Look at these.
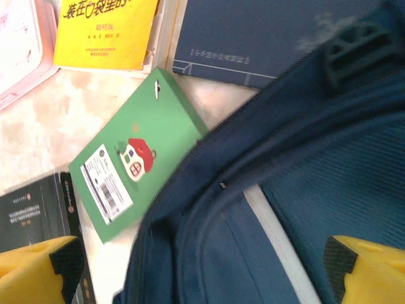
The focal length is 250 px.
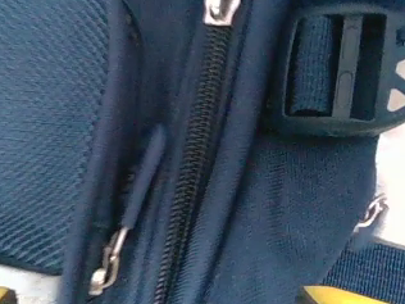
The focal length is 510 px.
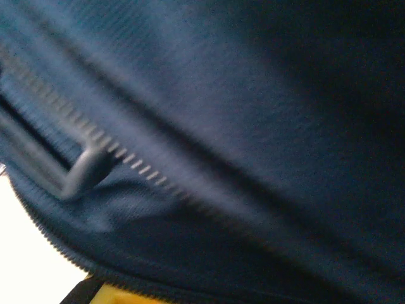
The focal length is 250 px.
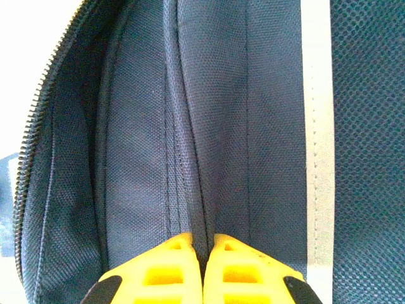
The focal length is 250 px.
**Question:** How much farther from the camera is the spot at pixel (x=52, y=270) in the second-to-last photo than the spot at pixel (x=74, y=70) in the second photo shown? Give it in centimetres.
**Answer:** 2.4 centimeters.

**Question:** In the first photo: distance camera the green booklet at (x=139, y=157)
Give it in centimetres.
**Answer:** 21.3 centimeters.

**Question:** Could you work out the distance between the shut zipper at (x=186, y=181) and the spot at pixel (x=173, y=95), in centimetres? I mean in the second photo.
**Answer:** 2.5 centimeters.

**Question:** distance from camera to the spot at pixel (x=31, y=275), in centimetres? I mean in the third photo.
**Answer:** 16.7 centimeters.

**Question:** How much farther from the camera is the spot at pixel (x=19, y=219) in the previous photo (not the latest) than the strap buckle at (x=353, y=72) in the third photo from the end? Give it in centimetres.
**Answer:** 3.6 centimeters.

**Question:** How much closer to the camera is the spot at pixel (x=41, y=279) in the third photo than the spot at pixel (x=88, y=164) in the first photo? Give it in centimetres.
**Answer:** 7.8 centimeters.

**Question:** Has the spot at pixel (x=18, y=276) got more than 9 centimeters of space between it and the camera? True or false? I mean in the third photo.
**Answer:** True.

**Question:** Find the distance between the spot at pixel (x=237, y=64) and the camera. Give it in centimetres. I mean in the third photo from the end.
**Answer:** 14.1 centimeters.

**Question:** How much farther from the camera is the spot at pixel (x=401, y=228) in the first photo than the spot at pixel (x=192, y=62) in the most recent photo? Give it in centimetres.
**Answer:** 2.7 centimeters.

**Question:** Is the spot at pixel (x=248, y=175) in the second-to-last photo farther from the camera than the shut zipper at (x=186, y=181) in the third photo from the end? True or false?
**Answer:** False.

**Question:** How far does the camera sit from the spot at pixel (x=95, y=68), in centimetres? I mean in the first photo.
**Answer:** 23.5 centimeters.

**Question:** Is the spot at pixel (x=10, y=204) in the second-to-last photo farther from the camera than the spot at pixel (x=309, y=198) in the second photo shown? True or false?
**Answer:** True.

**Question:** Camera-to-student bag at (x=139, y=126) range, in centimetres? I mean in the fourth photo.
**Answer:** 10.7 centimeters.

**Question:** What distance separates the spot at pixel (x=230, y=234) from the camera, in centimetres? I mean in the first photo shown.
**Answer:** 14.2 centimeters.

